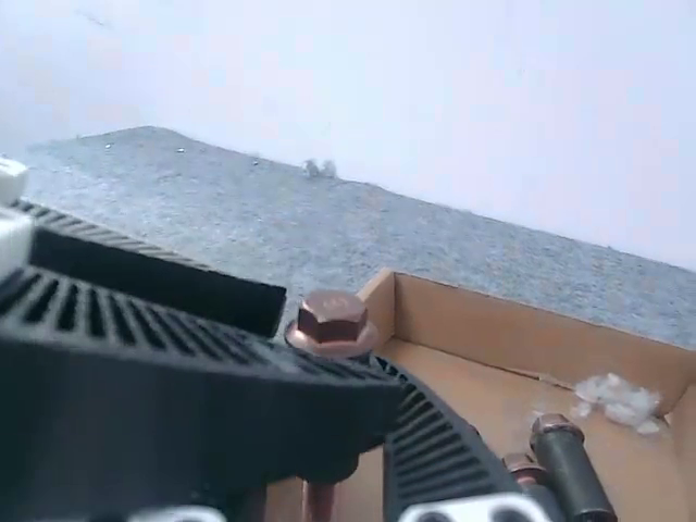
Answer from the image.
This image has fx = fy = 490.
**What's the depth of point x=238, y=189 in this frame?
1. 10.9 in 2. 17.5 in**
2. 17.5 in

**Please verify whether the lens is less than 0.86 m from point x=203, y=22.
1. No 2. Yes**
2. Yes

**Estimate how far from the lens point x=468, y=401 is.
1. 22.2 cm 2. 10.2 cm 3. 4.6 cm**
1. 22.2 cm

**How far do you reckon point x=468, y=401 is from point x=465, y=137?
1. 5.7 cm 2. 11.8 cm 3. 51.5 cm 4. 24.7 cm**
4. 24.7 cm

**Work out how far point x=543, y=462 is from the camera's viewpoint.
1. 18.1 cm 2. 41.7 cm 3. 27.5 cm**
1. 18.1 cm

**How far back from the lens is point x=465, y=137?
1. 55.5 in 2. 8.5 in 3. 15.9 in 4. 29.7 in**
3. 15.9 in

